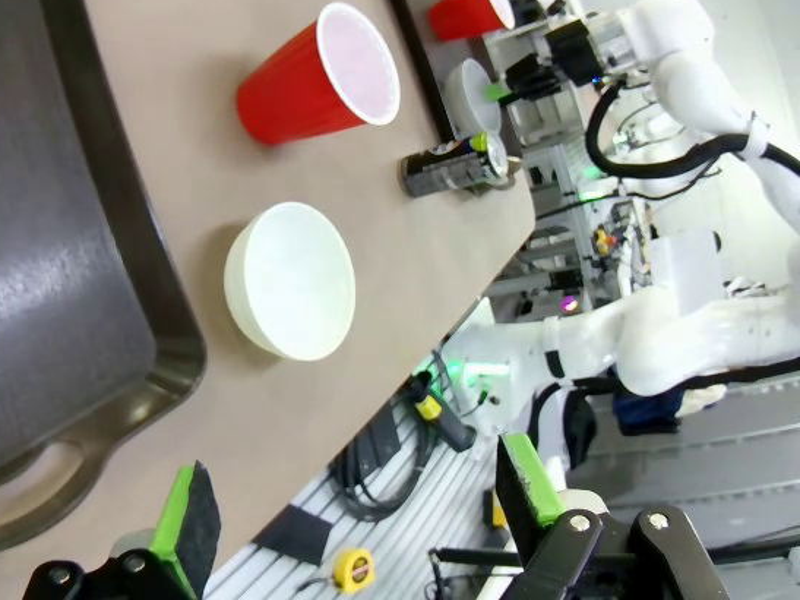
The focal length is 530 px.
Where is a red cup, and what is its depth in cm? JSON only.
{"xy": [310, 79], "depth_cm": 35.1}
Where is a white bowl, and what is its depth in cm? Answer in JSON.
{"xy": [291, 281], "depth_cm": 37.3}
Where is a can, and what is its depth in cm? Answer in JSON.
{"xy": [457, 167], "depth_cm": 54.7}
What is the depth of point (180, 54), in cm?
37.4
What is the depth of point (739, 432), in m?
2.787
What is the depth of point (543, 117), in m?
2.598
